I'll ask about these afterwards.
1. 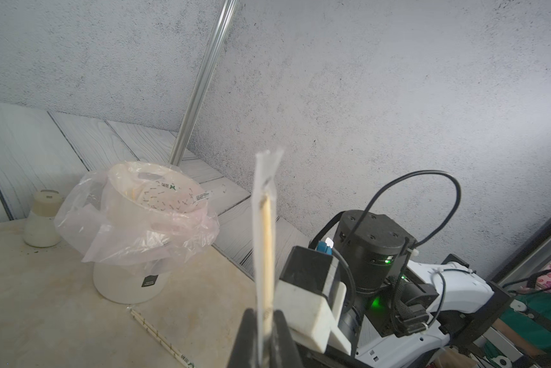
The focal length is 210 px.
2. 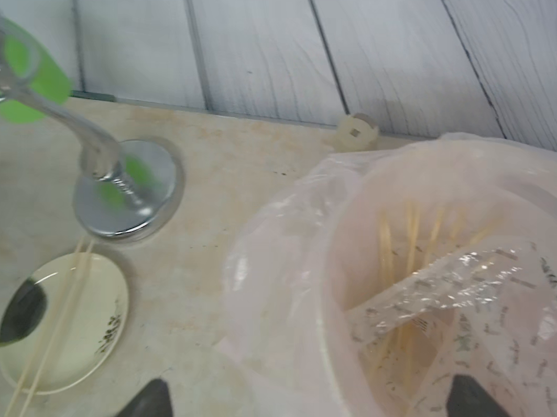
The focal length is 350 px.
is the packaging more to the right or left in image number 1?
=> Left
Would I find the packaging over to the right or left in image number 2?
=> Right
